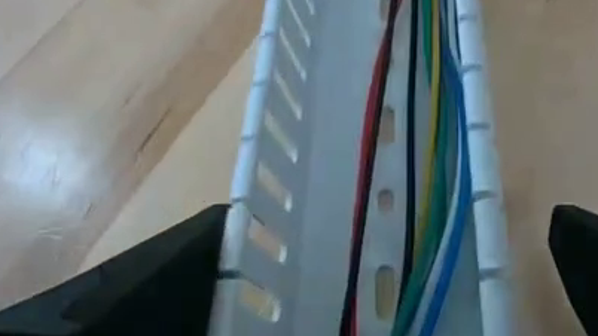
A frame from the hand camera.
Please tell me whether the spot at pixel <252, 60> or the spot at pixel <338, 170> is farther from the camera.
The spot at pixel <252, 60>
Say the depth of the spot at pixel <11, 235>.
18.0 cm
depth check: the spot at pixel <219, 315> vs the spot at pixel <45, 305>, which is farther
The spot at pixel <219, 315>
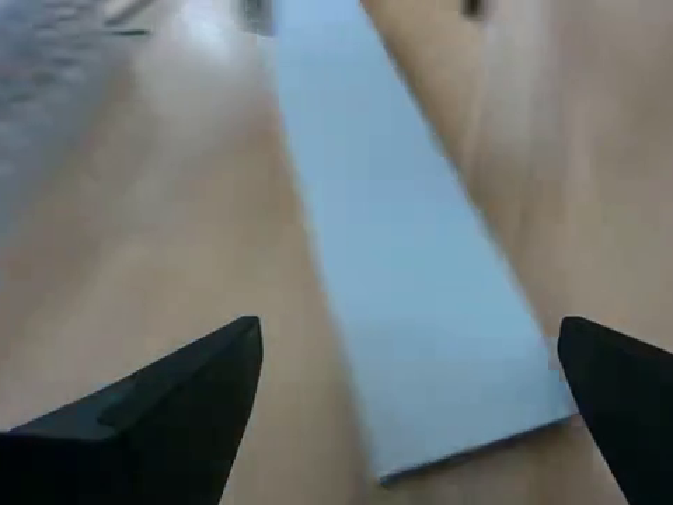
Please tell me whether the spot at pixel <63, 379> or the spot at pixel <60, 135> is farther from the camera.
The spot at pixel <60, 135>
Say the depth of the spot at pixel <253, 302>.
16.3 cm
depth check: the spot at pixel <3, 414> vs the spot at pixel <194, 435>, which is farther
The spot at pixel <3, 414>
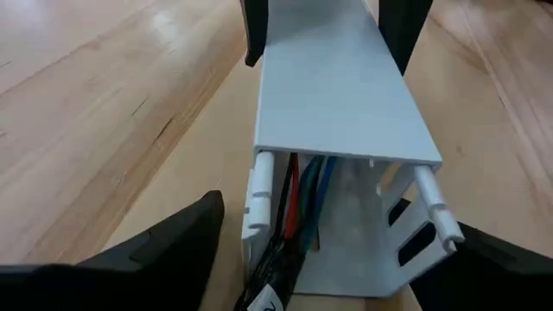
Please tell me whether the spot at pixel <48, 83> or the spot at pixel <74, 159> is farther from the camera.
The spot at pixel <48, 83>
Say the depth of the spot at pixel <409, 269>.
8.3 cm
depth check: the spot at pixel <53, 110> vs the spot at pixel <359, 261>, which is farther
The spot at pixel <53, 110>
